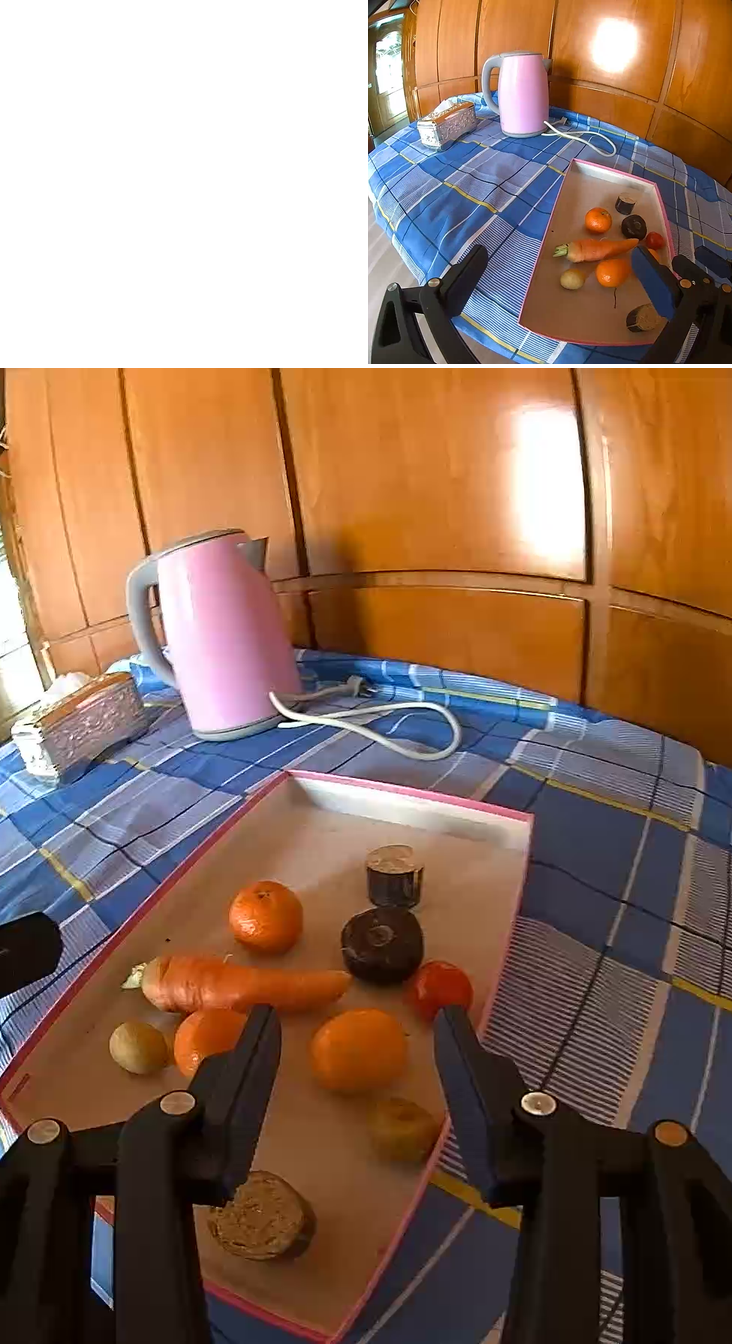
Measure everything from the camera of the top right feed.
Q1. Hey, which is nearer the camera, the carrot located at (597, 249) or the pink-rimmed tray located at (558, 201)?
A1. Should be the carrot.

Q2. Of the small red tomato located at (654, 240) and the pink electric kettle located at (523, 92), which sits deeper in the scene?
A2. The more distant is the pink electric kettle.

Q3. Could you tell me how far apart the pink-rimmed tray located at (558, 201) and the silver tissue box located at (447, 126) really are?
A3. I'd say 38.3 centimetres.

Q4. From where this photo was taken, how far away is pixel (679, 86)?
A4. 34.6 centimetres, roughly.

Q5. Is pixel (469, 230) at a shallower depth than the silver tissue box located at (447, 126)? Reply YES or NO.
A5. YES

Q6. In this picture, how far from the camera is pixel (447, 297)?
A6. Maybe 5.4 centimetres.

